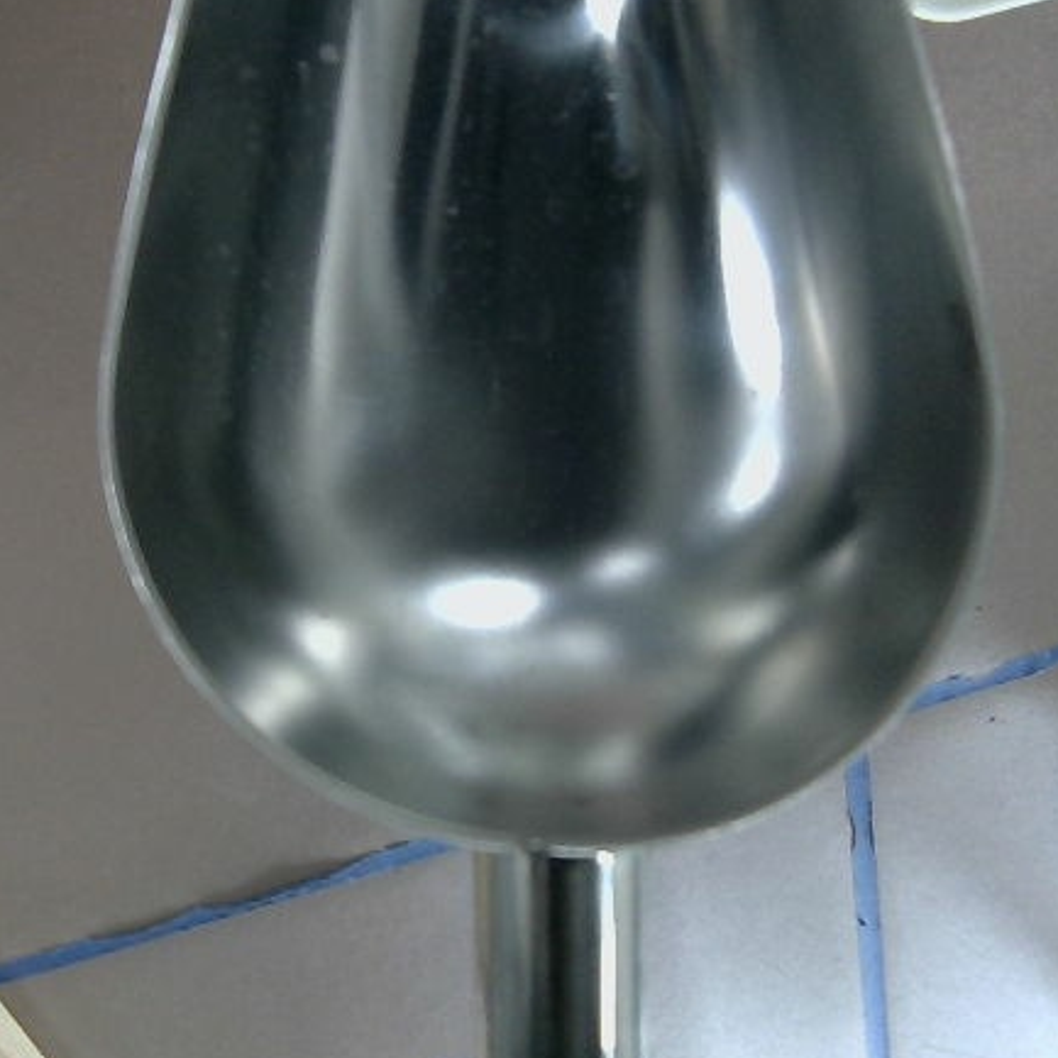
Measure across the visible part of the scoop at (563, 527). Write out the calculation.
Real span ≈ 12.2 cm
Edge pixels: (118, 527), (976, 527)
Apparent span = 976 - 118 = 858 px
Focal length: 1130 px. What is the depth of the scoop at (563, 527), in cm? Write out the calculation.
Depth = focal length * real span / apparent span = 1130 * 12.2 / 858 = 16.1 cm
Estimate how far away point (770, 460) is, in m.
0.151
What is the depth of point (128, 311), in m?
0.154
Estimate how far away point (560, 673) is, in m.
0.140
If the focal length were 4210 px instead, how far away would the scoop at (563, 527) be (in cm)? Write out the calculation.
Depth = focal length * real span / apparent span = 4210 * 12.2 / 858 = 59.9 cm
